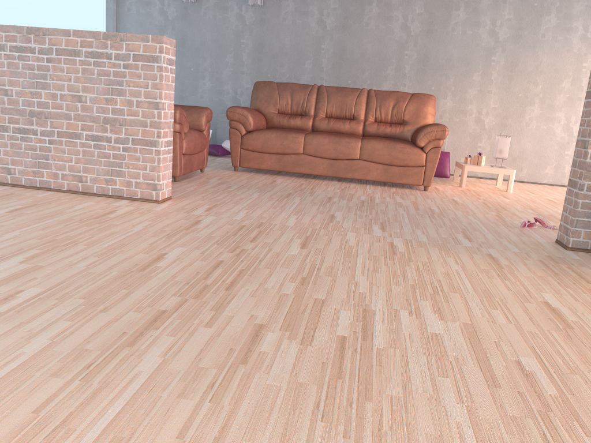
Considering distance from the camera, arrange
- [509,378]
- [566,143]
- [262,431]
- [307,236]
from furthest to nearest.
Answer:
[566,143], [307,236], [509,378], [262,431]

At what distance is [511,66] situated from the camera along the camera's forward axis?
624 centimetres

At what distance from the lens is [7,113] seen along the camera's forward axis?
3.42 meters

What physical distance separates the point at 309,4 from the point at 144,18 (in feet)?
7.25

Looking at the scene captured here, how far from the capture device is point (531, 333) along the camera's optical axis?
1781 mm

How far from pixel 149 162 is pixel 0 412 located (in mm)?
2391

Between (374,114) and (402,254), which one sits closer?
(402,254)

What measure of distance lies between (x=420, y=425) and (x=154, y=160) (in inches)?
103

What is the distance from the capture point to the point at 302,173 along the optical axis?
5519 mm

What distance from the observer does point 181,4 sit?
6688mm

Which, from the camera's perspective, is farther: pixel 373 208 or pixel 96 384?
pixel 373 208

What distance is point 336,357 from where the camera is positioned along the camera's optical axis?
1.48 metres

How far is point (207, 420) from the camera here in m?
1.14

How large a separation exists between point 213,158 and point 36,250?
4.09 meters

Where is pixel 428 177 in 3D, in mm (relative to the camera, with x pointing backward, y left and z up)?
(-4959, -1289, 422)

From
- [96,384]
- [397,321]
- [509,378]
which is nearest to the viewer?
[96,384]

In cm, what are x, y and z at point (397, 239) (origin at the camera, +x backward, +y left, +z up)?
(-296, -59, -11)

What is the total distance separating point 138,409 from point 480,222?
10.0 feet

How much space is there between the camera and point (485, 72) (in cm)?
630

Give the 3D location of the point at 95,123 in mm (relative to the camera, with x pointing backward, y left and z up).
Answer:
(-3343, 1306, 639)

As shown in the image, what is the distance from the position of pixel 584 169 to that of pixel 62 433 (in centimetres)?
296

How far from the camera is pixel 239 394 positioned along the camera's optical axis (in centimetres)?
126

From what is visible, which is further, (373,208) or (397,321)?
(373,208)
